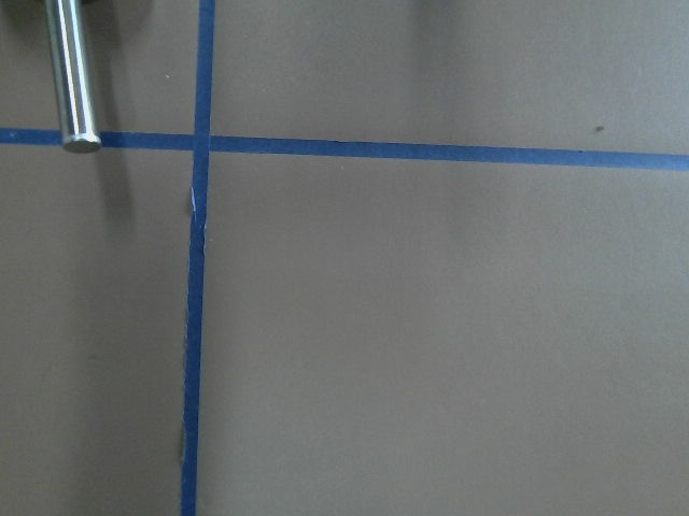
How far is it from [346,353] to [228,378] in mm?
77

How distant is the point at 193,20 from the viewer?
322mm

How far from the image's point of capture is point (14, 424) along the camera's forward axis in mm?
314

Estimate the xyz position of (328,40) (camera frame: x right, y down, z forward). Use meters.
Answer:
(-0.011, -0.142, 0.326)

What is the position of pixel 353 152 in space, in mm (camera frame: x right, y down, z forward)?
(5, -68, 326)

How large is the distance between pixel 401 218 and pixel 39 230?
0.231m

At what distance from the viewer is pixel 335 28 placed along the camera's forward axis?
1.069ft

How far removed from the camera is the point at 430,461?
1.068ft

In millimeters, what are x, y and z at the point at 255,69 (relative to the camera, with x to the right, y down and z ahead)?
(-59, -122, 323)

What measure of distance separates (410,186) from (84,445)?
0.267 metres

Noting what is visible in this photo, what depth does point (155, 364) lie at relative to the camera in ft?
1.045

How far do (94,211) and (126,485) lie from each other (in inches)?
6.95

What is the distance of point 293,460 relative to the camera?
32.1cm

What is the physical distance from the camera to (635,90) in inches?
13.16

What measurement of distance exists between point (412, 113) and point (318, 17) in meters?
0.088

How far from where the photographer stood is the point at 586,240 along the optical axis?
332mm

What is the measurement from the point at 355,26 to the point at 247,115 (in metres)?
0.092

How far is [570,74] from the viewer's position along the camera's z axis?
33.2 cm
